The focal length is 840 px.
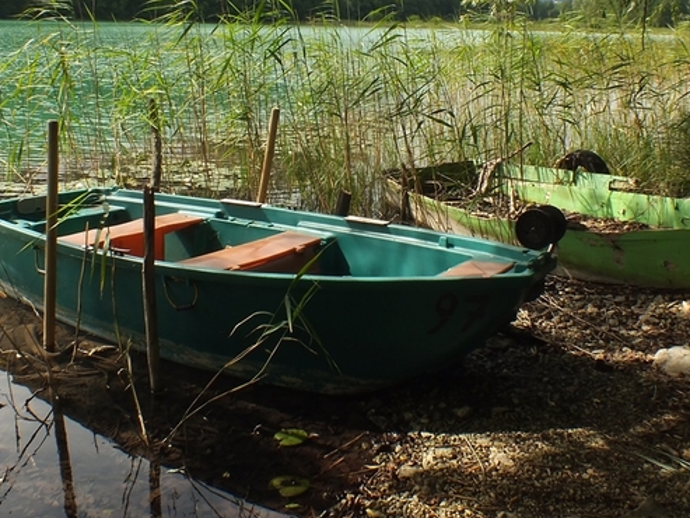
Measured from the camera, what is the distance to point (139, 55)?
7.84 metres

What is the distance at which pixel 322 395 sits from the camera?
15.9ft

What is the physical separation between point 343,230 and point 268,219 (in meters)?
0.68

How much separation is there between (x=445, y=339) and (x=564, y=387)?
785 millimetres

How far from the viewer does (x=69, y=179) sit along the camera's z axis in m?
8.47

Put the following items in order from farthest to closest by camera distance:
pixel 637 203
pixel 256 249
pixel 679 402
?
pixel 637 203, pixel 256 249, pixel 679 402

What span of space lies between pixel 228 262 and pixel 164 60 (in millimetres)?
3902

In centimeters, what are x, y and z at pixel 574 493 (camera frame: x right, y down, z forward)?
(91, 93, 349)

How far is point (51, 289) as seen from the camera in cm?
505

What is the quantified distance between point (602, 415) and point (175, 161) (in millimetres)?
5872

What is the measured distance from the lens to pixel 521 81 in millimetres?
7299

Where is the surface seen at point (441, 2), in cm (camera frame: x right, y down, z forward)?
(137, -363, 1166)

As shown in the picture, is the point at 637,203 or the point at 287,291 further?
the point at 637,203

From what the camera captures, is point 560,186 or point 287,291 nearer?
point 287,291

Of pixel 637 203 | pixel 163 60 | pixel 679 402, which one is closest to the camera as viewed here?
pixel 679 402

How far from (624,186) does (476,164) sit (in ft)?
4.24

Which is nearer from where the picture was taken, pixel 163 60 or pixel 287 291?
pixel 287 291

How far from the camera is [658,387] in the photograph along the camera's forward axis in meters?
4.59

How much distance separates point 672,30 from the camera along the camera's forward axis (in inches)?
345

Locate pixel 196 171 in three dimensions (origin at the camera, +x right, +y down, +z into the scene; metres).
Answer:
(-1.50, -0.89, 8.46)

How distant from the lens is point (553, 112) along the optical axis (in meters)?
8.03

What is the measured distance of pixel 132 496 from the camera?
394cm

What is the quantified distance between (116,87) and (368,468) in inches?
205
